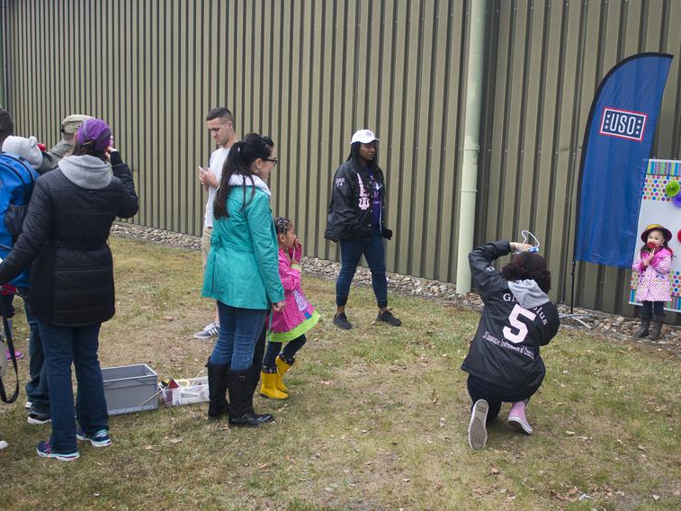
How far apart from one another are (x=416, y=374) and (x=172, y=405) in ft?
6.17

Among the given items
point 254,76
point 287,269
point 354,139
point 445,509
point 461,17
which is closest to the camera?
point 445,509

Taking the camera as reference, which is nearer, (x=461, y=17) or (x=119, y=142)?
(x=461, y=17)

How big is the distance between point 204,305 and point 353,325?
1.67m

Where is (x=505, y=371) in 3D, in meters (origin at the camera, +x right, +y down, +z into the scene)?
(0.96, 0.67, 4.46)

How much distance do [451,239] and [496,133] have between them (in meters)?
1.33

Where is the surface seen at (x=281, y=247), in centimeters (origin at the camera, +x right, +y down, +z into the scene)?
(-40, -5, 511)

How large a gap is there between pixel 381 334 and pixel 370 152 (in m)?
1.63

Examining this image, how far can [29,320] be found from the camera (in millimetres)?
4726

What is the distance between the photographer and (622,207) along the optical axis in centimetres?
704

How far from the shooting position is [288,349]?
5.19 meters

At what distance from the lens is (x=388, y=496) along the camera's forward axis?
13.1 ft

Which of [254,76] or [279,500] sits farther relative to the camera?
[254,76]

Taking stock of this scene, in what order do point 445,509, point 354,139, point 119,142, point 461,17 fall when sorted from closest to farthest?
1. point 445,509
2. point 354,139
3. point 461,17
4. point 119,142

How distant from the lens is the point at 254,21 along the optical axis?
1092cm

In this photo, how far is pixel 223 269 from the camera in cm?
454

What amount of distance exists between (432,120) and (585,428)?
4911mm

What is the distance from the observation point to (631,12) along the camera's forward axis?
23.9 feet

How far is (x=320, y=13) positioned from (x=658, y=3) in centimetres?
438

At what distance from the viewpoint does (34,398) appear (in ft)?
15.5

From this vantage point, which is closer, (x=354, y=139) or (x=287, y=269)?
(x=287, y=269)

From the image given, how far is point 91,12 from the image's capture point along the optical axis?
1365 cm

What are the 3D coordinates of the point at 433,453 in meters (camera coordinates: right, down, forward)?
(0.54, 1.16, 4.47)
